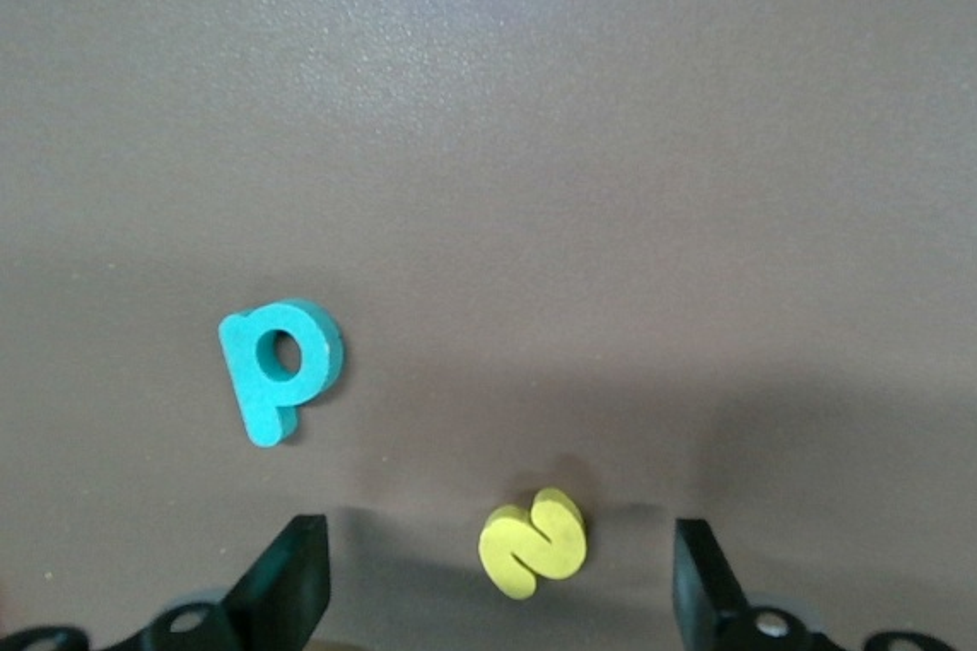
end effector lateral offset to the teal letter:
left: 53 millimetres
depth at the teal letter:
151 millimetres
